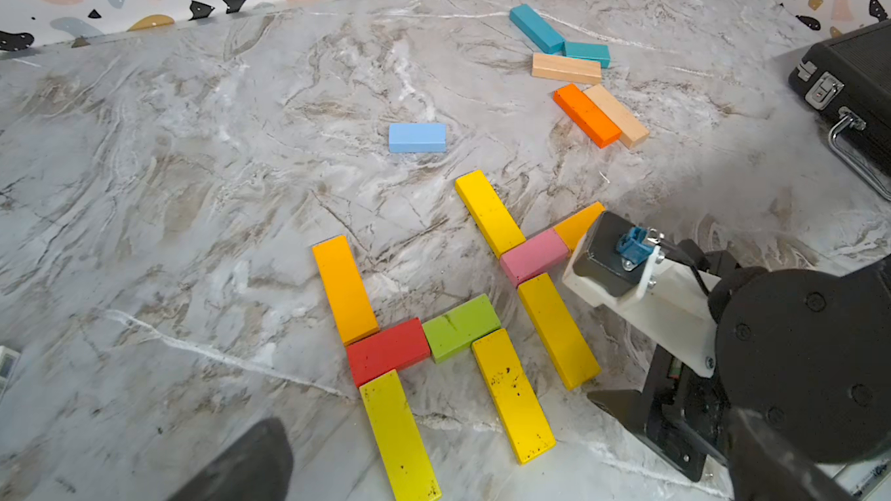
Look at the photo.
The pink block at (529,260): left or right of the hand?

For the pink block at (529,260), it's right.

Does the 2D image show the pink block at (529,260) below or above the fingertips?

In the 2D image, the pink block at (529,260) is above the fingertips.

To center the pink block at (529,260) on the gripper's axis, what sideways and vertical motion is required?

Move 2.1cm right and 14.8cm down.

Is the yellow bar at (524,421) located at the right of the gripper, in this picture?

Yes

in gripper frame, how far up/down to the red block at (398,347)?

The gripper should go 17.4cm down.

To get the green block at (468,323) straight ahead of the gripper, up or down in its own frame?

Go down.

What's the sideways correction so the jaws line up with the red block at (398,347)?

My estimate is 8.5cm left.

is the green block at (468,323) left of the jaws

Yes

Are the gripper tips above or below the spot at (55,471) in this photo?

In the photo, the gripper tips are above the spot at (55,471).

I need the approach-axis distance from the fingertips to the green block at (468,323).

Approximately 21.6cm.

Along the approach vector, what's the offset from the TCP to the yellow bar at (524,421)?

15.7cm ahead.

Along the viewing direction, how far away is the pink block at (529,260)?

Looks like 40.1cm.

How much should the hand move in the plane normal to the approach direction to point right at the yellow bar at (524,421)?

Move 1.4cm right and 20.5cm down.

